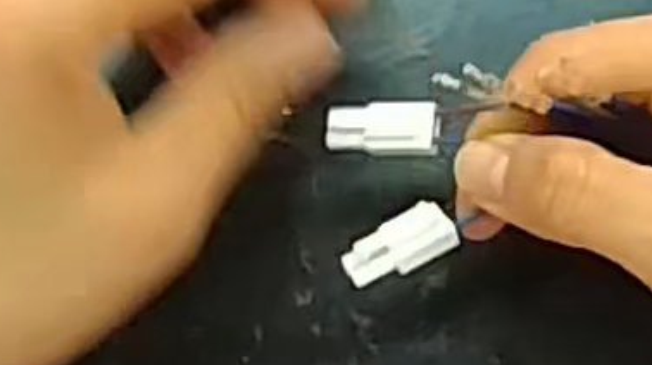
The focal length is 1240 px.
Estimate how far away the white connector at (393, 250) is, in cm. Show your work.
Opposite edges: (347, 277), (451, 218)
Real size: about 2.6 cm
Size in the image = sqrt((451 - 347)^2 + (277 - 218)^2) = 120 px
Depth = focal length * real size / size in the image = 1240 * 2.6 / 120 = 26.9 cm
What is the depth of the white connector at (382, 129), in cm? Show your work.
Opposite edges: (324, 130), (441, 127)
Real size: about 2.6 cm
Size in the image = sqrt((441 - 324)^2 + (130 - 127)^2) = 117 px
Depth = focal length * real size / size in the image = 1240 * 2.6 / 117 = 27.6 cm
